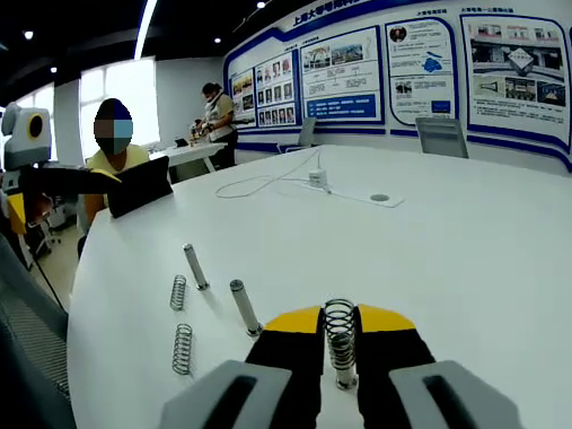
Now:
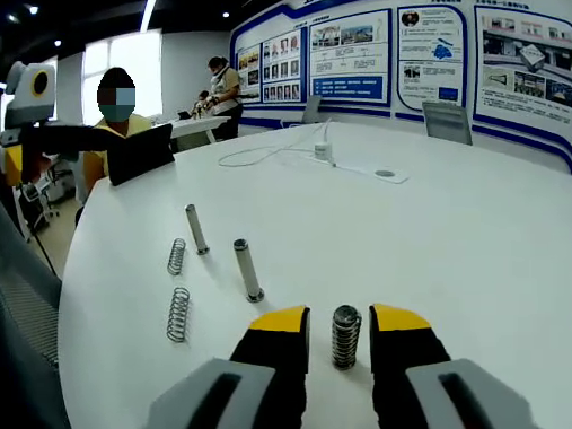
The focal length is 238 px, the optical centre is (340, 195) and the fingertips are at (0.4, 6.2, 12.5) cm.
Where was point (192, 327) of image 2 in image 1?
[196, 360]
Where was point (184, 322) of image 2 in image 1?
[188, 356]
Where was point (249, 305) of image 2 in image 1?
[249, 338]
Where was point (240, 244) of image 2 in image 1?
[236, 284]
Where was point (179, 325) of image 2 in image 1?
[184, 359]
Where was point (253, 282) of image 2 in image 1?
[251, 319]
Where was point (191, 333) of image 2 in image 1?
[195, 366]
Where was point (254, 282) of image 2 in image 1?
[253, 318]
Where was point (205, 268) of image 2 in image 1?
[206, 303]
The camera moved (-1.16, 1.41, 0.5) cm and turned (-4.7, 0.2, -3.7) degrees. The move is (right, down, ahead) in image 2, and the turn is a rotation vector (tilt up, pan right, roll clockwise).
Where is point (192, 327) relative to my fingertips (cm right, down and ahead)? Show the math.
In image 1: (196, 360)
Lens distortion: too large to triangulate
Depth ≈ 14.3 cm
Right of the camera ≈ -12.1 cm
Down from the camera ≈ 10.7 cm
Offset = (right, down, depth) − fingertips = (-12.1, 10.7, 14.3) − (0.4, 6.2, 12.5) = (-12.5, 4.5, 1.8) cm
Would closing now pinch that exact spot? no
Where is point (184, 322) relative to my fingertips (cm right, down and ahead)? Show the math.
In image 1: (188, 356)
Lens distortion: too large to triangulate
Depth ≈ 14.4 cm
Right of the camera ≈ -12.9 cm
Down from the camera ≈ 10.5 cm
Offset = (right, down, depth) − fingertips = (-12.9, 10.5, 14.4) − (0.4, 6.2, 12.5) = (-13.3, 4.3, 1.9) cm
Would closing now pinch that exact spot? no
